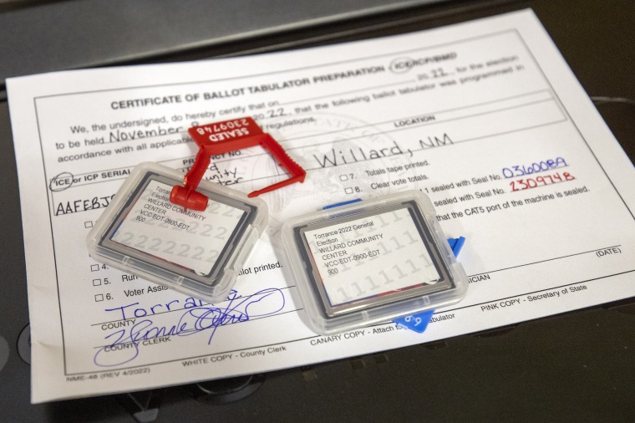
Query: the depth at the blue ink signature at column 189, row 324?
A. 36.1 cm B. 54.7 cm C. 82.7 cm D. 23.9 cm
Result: D.
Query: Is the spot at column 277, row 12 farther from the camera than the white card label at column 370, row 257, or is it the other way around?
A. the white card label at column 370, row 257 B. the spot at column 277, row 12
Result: B.
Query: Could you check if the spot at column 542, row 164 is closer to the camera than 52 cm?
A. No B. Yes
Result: B.
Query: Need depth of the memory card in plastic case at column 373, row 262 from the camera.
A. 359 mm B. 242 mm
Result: B.
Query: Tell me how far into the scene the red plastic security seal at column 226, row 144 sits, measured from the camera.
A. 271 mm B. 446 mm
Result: A.
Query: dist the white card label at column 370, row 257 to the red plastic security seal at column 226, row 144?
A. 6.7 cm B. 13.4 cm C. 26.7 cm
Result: A.
